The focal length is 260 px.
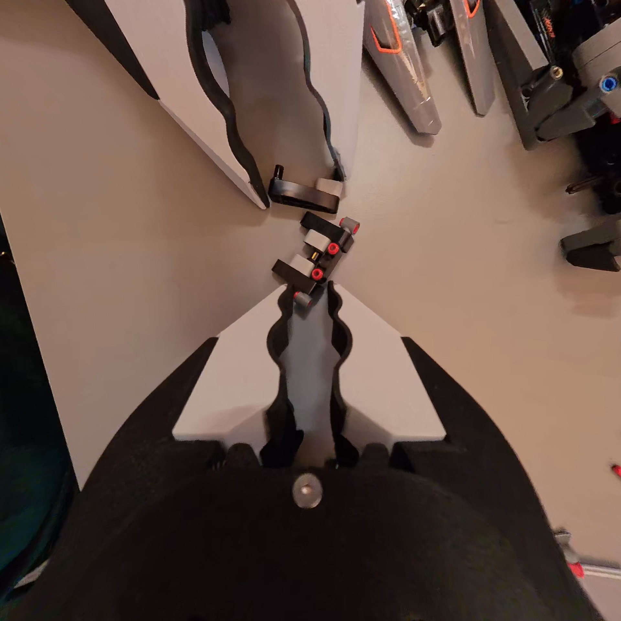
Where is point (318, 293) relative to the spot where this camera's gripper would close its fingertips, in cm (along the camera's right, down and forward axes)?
(0.4, 0.5, 0.5)

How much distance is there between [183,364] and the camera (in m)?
0.082

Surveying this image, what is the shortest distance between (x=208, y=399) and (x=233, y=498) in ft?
0.093

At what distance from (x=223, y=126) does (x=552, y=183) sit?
0.579 feet

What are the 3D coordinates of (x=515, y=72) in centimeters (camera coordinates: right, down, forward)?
(10.8, -12.5, 13.7)

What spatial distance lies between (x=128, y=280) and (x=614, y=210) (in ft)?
0.912

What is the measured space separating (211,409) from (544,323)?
0.589ft

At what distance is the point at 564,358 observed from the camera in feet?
0.487

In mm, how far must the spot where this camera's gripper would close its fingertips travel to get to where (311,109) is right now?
104

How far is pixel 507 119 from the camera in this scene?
0.479 feet

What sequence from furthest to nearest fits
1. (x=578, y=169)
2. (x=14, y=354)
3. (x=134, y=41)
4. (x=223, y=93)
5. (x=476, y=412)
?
1. (x=14, y=354)
2. (x=578, y=169)
3. (x=223, y=93)
4. (x=134, y=41)
5. (x=476, y=412)

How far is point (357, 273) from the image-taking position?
0.510 ft

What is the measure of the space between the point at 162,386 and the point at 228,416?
0.077 ft

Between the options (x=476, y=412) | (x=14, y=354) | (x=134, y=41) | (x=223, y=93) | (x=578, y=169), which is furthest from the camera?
(x=14, y=354)

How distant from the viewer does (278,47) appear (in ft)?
0.503

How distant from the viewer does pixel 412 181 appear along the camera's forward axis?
0.496 ft

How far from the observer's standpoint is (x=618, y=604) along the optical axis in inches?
5.91

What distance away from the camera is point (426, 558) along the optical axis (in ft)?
0.136

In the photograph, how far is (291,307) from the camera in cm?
12.6

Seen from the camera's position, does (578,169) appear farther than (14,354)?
No

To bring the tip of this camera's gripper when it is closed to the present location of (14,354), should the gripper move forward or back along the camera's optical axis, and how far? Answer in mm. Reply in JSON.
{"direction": "forward", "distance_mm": 23}

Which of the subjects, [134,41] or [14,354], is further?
[14,354]

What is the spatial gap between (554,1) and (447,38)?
1.92 inches

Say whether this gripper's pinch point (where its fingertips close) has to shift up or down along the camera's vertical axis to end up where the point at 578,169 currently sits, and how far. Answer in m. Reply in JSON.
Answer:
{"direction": "up", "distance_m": 0.063}

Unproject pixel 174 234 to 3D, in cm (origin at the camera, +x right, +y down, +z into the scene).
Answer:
(-8.5, -4.7, 16.2)

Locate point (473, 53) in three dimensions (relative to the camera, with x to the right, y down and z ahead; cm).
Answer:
(8.7, -13.7, 13.9)
